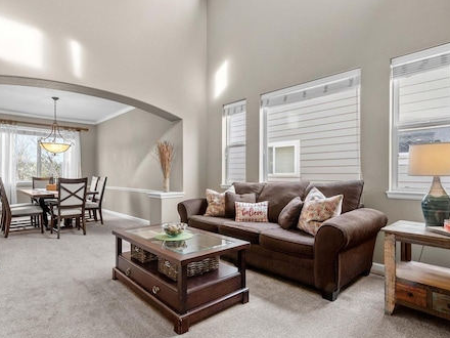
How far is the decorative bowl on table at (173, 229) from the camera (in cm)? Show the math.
Edges: (162, 229), (186, 226)
Physical size ≈ 20.3 cm
Size in pixels = √((186 - 162)² + (229 - 226)²) = 24 px
Focal length ≈ 280 px
Depth = focal length · physical size / size in pixels = 280 · 20.3 / 24 = 236.8 cm
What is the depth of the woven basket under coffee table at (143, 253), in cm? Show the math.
Edges: (130, 247), (156, 260)
Physical size ≈ 26.2 cm
Size in pixels = √((156 - 130)² + (260 - 247)²) = 29 px
Depth = focal length · physical size / size in pixels = 280 · 26.2 / 29 = 253.0 cm
